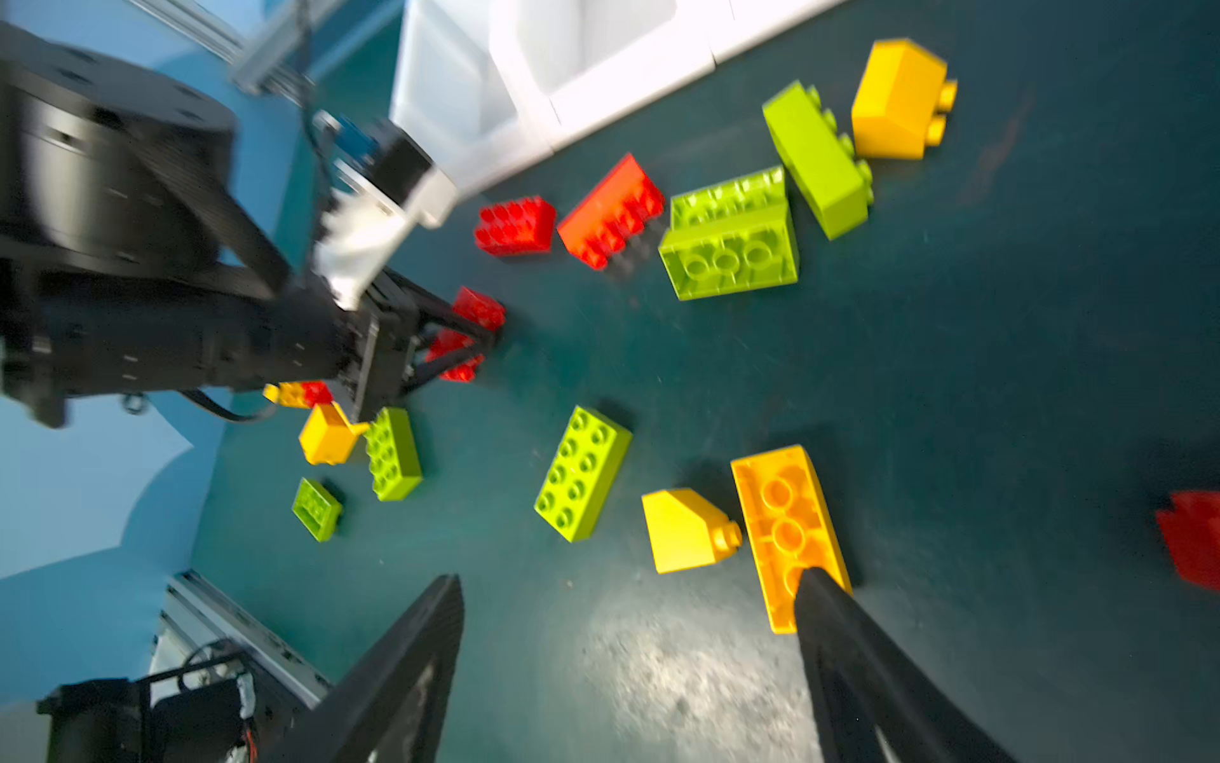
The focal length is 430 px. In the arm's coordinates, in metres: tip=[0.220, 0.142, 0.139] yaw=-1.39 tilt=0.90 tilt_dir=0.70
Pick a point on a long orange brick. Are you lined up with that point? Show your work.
Long orange brick: at (781, 522)
Where the gripper would land if it went straight down: (756, 560)
Offset right in the image ≈ 0.011 m
Offset up in the image ≈ 0.014 m
Image right, in the arm's axes = (cos(yaw), sin(yaw)) = (cos(-1.39), sin(-1.39)) = (0.180, -0.984)
Image up, in the arm's axes = (-sin(yaw), cos(yaw)) = (0.984, 0.180)
Move = offset right × image right + offset up × image up = 0.011 × (0.180, -0.984) + 0.014 × (0.984, 0.180) = (0.016, -0.008) m
Target = tip + move = (0.220, 0.142) + (0.016, -0.008) = (0.236, 0.134) m
Length of the move = √(0.016² + (-0.008)²) = 0.018 m
Lined up (within 0.02 m)? 0.018 < 0.02, so yes
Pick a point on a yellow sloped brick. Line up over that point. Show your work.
Yellow sloped brick: at (687, 532)
Where the gripper would land if it went straight down: (756, 560)
Offset right in the image ≈ -0.028 m
Offset up in the image ≈ 0.010 m
Image right, in the arm's axes = (cos(yaw), sin(yaw)) = (cos(-1.39), sin(-1.39)) = (0.180, -0.984)
Image up, in the arm's axes = (-sin(yaw), cos(yaw)) = (0.984, 0.180)
Move = offset right × image right + offset up × image up = -0.028 × (0.180, -0.984) + 0.010 × (0.984, 0.180) = (0.005, 0.029) m
Target = tip + move = (0.220, 0.142) + (0.005, 0.029) = (0.225, 0.171) m
Length of the move = √(0.005² + 0.029²) = 0.029 m
Lined up before moving (within 0.02 m)? 0.029 ≥ 0.02, so no
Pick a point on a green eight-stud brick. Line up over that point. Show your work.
Green eight-stud brick: at (581, 473)
Where the gripper would land if it went straight down: (756, 560)
Offset right in the image ≈ -0.095 m
Offset up in the image ≈ 0.037 m
Image right, in the arm's axes = (cos(yaw), sin(yaw)) = (cos(-1.39), sin(-1.39)) = (0.180, -0.984)
Image up, in the arm's axes = (-sin(yaw), cos(yaw)) = (0.984, 0.180)
Move = offset right × image right + offset up × image up = -0.095 × (0.180, -0.984) + 0.037 × (0.984, 0.180) = (0.019, 0.100) m
Target = tip + move = (0.220, 0.142) + (0.019, 0.100) = (0.239, 0.242) m
Length of the move = √(0.019² + 0.100²) = 0.102 m
Lined up before moving (within 0.02 m)? 0.102 ≥ 0.02, so no
